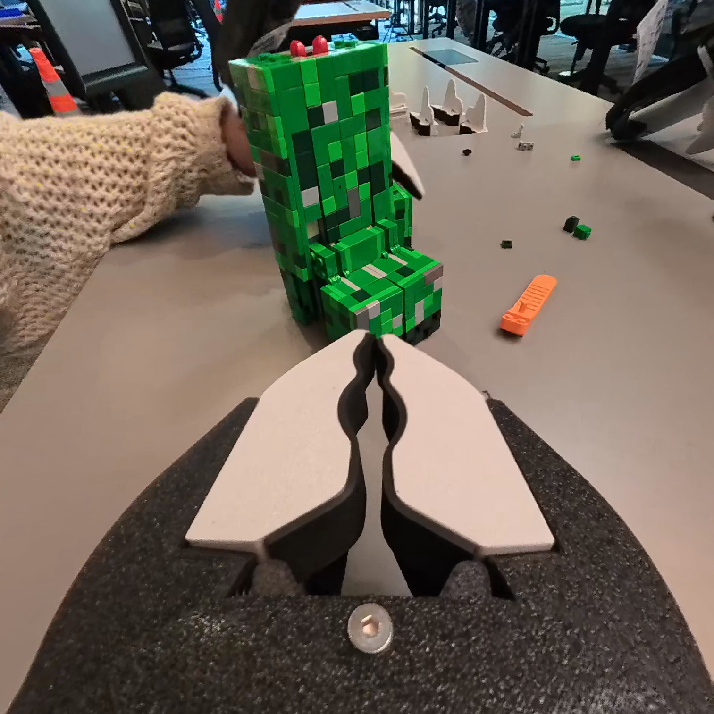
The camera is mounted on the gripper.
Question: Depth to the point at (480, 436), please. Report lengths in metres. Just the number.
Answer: 0.082

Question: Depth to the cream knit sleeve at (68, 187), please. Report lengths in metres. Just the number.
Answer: 0.330

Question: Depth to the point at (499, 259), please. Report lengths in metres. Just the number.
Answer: 0.304

